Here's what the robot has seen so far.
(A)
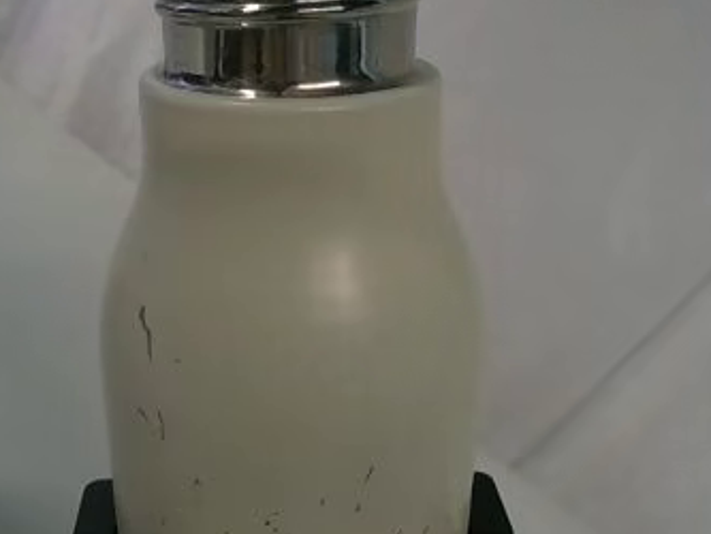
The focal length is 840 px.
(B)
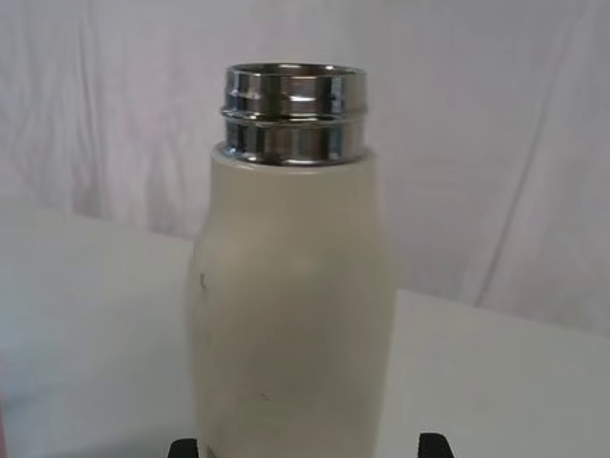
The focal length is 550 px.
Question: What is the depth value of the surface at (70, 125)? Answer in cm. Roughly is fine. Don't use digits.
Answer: seventy-four centimetres

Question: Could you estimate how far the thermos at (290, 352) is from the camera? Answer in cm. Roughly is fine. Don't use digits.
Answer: fourteen centimetres

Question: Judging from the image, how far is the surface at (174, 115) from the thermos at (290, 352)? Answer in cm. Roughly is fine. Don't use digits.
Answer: fifty-seven centimetres

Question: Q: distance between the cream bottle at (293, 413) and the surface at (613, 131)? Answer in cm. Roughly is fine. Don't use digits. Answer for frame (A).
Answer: forty-four centimetres

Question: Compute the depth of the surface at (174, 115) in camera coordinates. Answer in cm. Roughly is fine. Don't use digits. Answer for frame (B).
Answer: sixty-seven centimetres

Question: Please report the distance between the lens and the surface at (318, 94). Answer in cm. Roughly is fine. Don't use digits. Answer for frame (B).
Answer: fourteen centimetres

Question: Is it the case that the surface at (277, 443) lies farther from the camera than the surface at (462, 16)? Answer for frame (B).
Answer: nope

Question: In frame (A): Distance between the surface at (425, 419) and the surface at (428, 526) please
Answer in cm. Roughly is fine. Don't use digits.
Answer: two centimetres

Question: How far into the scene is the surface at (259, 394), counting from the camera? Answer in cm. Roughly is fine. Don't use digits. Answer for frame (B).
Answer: fifteen centimetres

